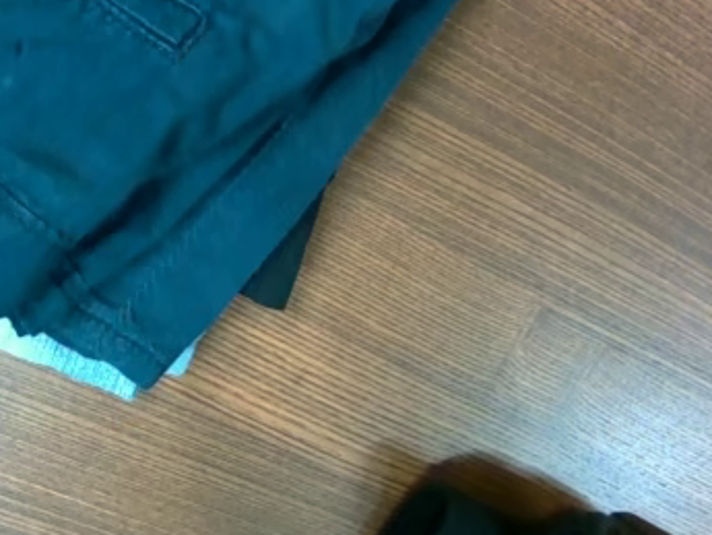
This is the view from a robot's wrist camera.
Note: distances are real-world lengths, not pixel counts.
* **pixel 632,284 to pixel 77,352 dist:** 22.8cm
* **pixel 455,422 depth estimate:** 28.5cm
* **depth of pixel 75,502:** 24.5cm
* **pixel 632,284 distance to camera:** 29.9cm
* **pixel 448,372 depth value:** 28.1cm
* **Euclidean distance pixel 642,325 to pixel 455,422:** 9.3cm
